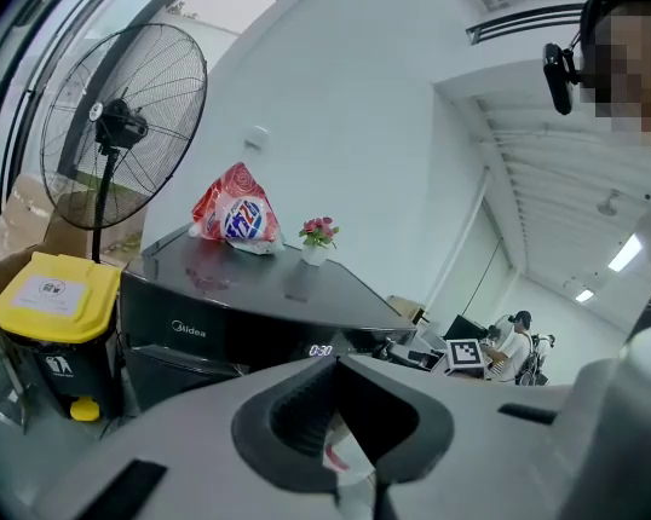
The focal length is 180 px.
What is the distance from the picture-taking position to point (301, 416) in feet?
0.21

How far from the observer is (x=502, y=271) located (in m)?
3.03

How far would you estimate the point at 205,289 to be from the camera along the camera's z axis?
0.713 feet

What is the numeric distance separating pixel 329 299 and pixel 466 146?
1.97m

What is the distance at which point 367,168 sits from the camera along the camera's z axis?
3.385 ft

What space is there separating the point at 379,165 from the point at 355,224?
1.344 ft

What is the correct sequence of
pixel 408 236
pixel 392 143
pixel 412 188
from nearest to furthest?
1. pixel 392 143
2. pixel 412 188
3. pixel 408 236

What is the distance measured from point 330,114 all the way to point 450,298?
8.437 ft

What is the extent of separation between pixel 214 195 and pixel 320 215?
70.1cm

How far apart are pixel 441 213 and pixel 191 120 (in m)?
1.75

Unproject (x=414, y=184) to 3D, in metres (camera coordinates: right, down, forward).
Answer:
(0.643, -0.558, 1.200)

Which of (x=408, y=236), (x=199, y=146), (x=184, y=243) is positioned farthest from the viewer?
(x=408, y=236)

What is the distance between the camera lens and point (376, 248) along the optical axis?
1.26 metres

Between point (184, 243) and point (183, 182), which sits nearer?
point (184, 243)

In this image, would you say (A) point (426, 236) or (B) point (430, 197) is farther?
(A) point (426, 236)

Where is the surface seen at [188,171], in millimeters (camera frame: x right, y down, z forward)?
(-642, -420, 700)

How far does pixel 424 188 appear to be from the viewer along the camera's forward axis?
1249mm

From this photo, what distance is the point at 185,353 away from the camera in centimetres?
20.5

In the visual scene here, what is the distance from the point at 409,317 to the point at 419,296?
9.10 inches

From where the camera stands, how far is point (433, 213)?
1378 mm

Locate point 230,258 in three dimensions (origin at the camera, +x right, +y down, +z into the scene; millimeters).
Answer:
(-197, -5, 357)

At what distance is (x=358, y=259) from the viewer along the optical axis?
1.23 metres

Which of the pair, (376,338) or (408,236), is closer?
(376,338)
